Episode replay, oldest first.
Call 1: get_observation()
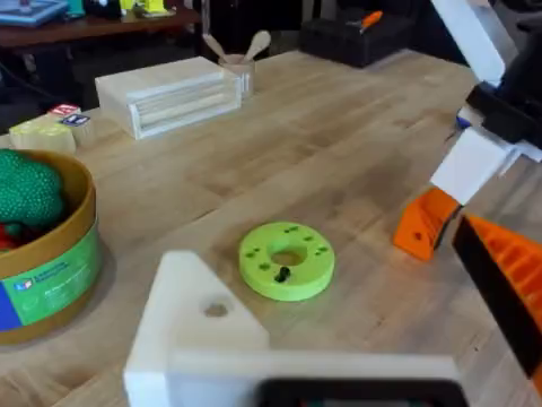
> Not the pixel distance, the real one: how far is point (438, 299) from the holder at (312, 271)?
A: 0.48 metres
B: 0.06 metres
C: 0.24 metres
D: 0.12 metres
D
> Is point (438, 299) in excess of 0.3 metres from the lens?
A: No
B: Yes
B
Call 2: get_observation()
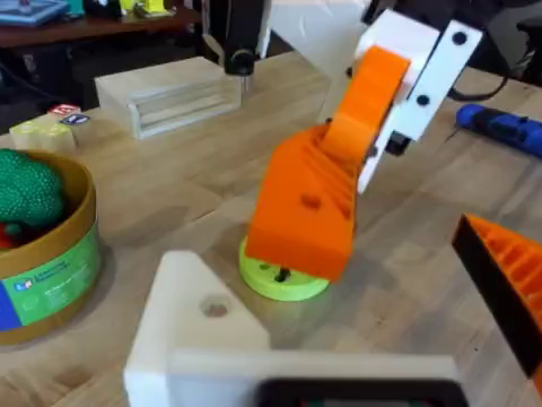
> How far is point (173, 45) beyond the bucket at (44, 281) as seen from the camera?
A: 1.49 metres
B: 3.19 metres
B
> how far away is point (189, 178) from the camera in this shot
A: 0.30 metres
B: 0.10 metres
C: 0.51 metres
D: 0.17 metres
C
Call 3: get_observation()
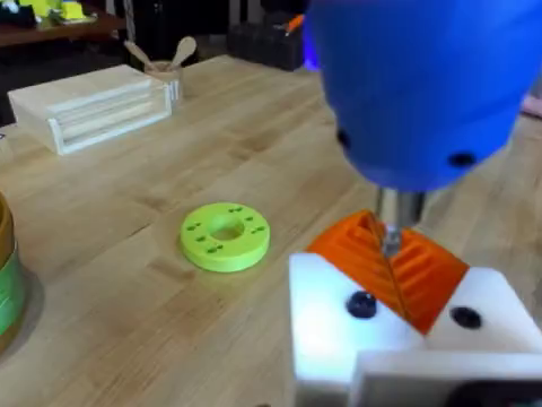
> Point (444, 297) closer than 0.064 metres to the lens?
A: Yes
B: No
B
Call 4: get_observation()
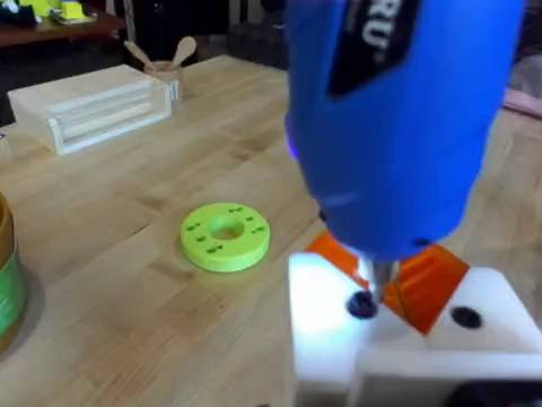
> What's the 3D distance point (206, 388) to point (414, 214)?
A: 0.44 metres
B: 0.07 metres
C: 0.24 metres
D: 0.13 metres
C
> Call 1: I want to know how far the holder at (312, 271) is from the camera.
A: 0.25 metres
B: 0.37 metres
B
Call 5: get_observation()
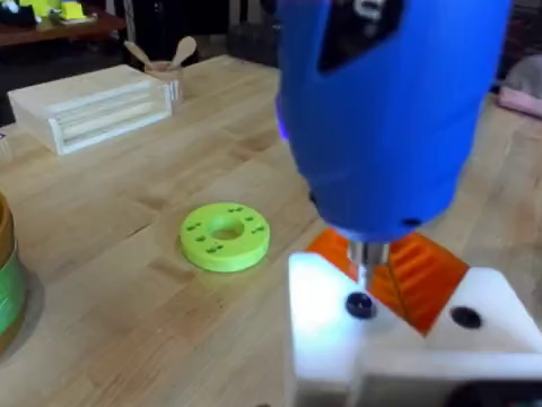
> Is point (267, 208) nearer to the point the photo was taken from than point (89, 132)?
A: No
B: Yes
B
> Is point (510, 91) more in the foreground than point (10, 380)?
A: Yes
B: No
B
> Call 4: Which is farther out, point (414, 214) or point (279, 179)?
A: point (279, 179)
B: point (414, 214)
A
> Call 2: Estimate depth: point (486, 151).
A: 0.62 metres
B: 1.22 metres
A
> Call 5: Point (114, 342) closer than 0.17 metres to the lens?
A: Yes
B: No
B
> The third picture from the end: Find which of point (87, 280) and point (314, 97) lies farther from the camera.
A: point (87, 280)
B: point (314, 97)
B
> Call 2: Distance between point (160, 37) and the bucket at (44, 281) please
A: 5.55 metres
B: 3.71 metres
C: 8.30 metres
B
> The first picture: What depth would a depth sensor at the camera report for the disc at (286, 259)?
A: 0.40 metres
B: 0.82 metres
A
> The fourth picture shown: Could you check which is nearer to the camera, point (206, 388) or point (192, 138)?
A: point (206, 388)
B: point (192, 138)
A
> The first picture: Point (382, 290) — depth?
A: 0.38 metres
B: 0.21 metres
A
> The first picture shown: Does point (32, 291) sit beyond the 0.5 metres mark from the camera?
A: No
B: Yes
A
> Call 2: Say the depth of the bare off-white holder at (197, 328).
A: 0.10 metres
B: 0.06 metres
A
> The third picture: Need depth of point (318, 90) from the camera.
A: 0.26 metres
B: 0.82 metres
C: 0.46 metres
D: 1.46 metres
B
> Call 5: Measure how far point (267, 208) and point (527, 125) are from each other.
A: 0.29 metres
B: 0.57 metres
B
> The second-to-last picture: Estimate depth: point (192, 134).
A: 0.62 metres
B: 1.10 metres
A
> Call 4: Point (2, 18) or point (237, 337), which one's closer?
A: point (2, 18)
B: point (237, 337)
B
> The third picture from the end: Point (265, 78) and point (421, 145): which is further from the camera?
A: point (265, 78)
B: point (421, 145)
A
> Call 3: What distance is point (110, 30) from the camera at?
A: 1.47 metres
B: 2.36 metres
A
